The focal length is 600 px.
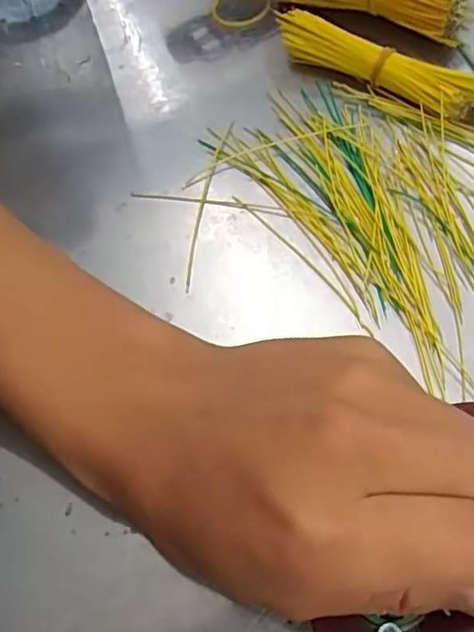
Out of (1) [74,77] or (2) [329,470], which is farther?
(1) [74,77]

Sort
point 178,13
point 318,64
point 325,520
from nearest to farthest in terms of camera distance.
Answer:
point 325,520 < point 318,64 < point 178,13

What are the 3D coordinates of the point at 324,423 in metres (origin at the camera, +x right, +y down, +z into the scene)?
(0.023, 0.027, 0.148)

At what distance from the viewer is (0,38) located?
1.186ft

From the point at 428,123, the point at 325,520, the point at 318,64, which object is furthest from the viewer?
the point at 318,64

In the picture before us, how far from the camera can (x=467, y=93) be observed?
268 millimetres

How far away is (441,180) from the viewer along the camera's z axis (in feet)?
0.86

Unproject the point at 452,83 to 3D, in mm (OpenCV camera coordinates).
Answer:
(102, -109, 269)

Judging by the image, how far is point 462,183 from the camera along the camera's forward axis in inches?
10.32

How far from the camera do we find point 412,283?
24.3cm

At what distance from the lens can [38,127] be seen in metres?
0.42

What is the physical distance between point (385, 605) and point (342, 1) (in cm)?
28.4

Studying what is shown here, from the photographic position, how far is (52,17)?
365 mm

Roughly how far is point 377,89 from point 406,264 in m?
0.10

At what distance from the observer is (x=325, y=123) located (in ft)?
0.94

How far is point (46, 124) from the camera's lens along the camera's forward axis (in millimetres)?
424

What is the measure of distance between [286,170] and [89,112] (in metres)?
0.19

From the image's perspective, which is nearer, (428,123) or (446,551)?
(446,551)

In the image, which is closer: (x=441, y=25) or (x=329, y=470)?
(x=329, y=470)

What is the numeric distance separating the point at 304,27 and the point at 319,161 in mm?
75

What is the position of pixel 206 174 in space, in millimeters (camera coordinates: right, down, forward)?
(-12, -67, 289)

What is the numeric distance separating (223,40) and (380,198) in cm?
27.2
